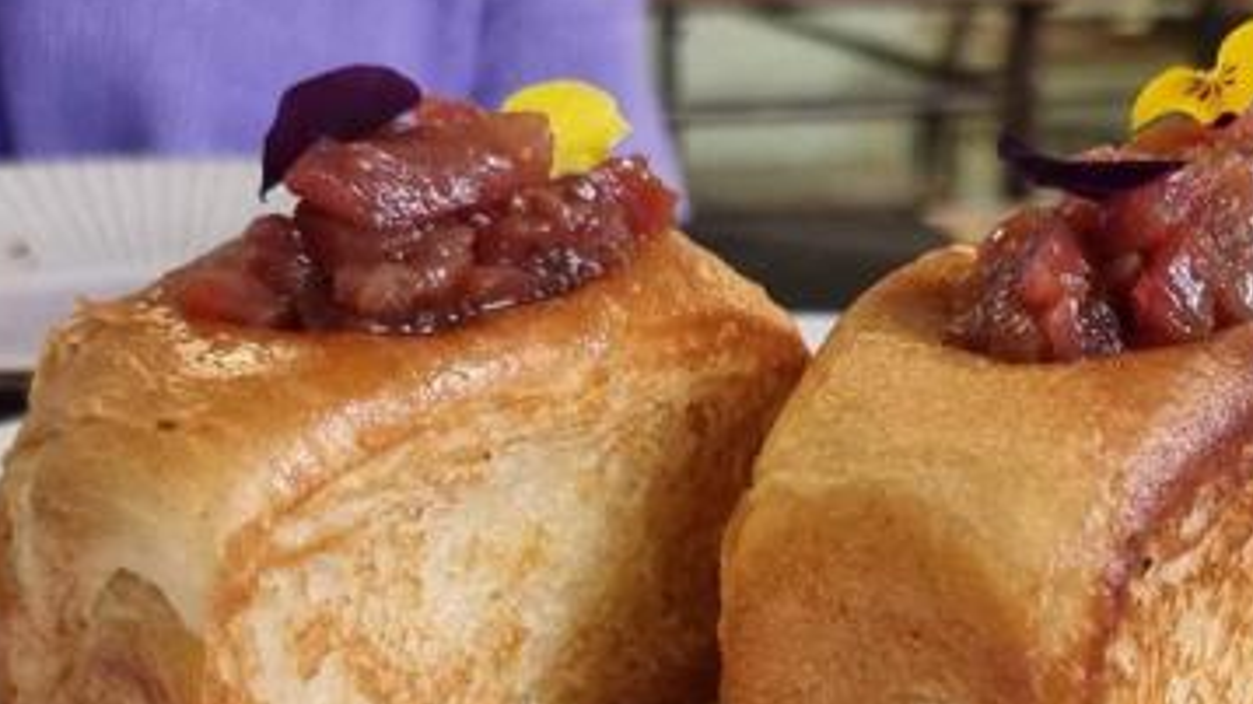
How long is it, the purple flower petal at (1083, 169)? Reply in plain English.
=> Judging from the image, the purple flower petal at (1083, 169) is about 2.1 centimetres long.
Give me the direct distance from the toasted brioche slice at (372, 551) to the yellow flower petal at (1223, 78). Reply in plain English.
=> The Euclidean distance from the toasted brioche slice at (372, 551) to the yellow flower petal at (1223, 78) measures 11.9 centimetres.
